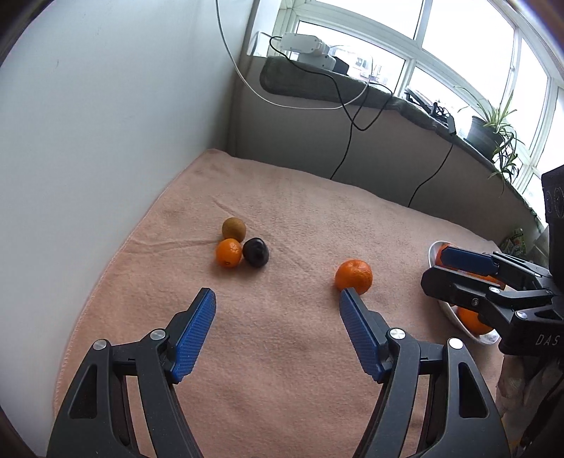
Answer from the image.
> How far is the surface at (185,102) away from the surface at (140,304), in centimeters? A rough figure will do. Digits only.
23
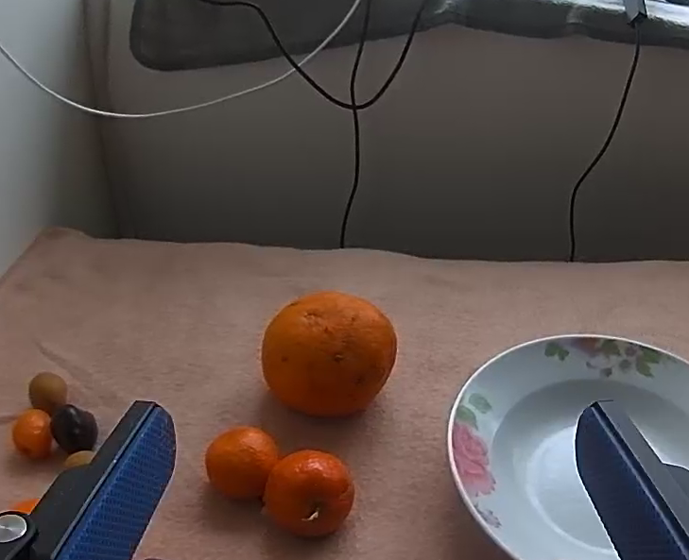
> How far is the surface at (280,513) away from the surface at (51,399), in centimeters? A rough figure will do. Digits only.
15
